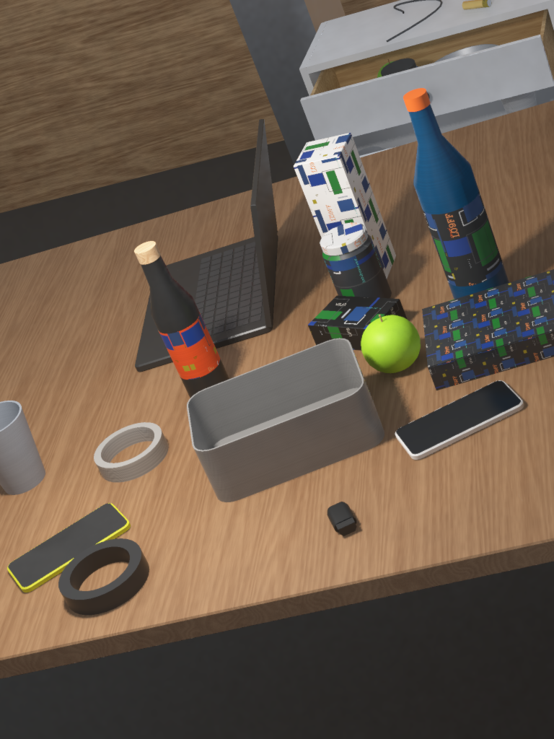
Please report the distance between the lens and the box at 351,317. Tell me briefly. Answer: The box at 351,317 has a depth from the camera of 2.02 m.
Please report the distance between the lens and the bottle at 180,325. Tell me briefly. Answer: The bottle at 180,325 has a depth from the camera of 1.99 m.
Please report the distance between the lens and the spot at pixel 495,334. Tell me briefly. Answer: The spot at pixel 495,334 has a depth from the camera of 1.86 m.
